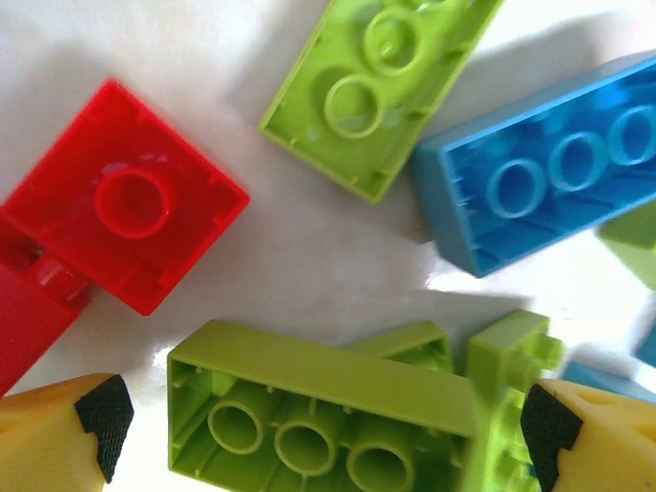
How far is the blue brick at column 554, row 173 located from the long lime brick at column 318, row 410? [inches] Answer in JSON.
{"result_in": 2.9}
For this image, determine the depth of the blue brick at column 554, row 173. [inches] Answer in JSON.
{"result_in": 3.6}
how far away is the surface at column 596, row 105 from the square red brick at column 128, row 210
[inches] Answer in JSON.
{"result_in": 4.3}
Can you tell if the square red brick at column 128, row 210 is closer to the camera than the surface at column 596, row 105? Answer in JSON.
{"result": true}
From this vantage point, how far off is the long lime brick at column 318, row 410? [inches] Answer in JSON.
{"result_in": 3.4}
Tell me how far into the scene the surface at column 260, row 408 sits, measured from the camera. [inches] Answer in JSON.
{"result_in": 3.5}
distance from camera to the surface at column 204, row 173? [inches] Answer in JSON.
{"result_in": 3.0}
Which object, the surface at column 21, row 195 or the surface at column 308, row 248, has more distance to the camera? Answer in JSON.
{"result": "surface at column 308, row 248"}
